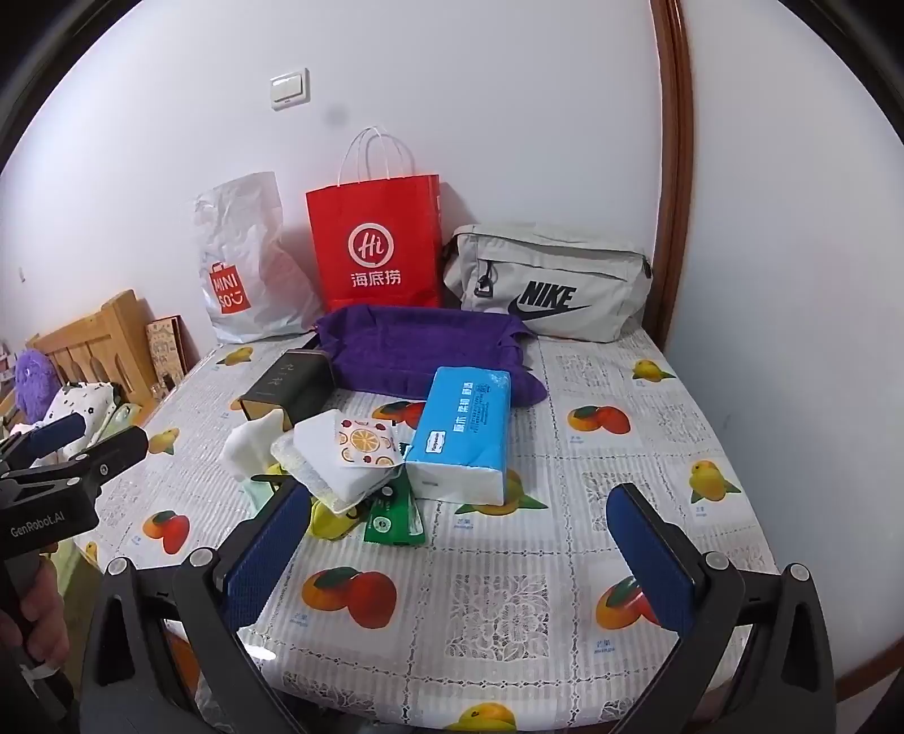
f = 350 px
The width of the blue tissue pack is 0.09 m.
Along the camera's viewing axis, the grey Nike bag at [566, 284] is 0.55 m out.
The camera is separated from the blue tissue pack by 0.30 m.
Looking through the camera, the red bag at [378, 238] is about 0.57 m away.
